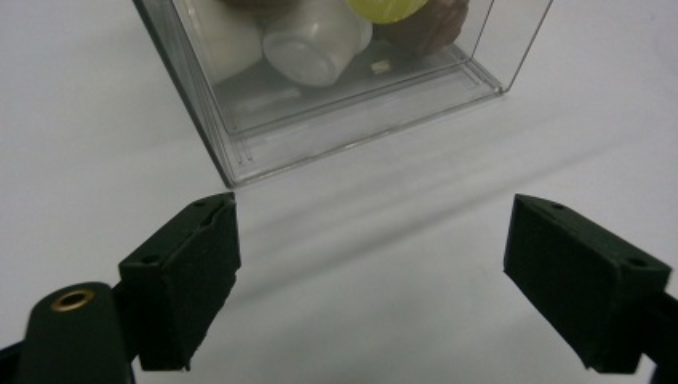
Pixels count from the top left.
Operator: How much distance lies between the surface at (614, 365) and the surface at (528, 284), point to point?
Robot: The 3D distance between the surface at (614, 365) and the surface at (528, 284) comes to 2.5 cm.
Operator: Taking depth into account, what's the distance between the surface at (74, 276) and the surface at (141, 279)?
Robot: As the crow flies, the surface at (74, 276) to the surface at (141, 279) is 13.6 cm.
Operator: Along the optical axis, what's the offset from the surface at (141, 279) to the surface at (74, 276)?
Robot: Depth-wise, the surface at (74, 276) exceeds the surface at (141, 279) by 10.0 cm.
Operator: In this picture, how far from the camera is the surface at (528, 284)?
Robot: By my estimate, the surface at (528, 284) is 9.3 cm from the camera.
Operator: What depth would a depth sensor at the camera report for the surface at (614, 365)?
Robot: Relative to the camera, the surface at (614, 365) sits at a depth of 7.2 cm.
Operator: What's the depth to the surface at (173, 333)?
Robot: In camera coordinates, the surface at (173, 333) has a depth of 7.0 cm.
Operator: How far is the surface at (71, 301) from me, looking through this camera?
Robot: Along the camera's viewing axis, the surface at (71, 301) is 6.4 cm out.
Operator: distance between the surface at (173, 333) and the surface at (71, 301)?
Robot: The actual distance between the surface at (173, 333) and the surface at (71, 301) is close to 1.9 cm.
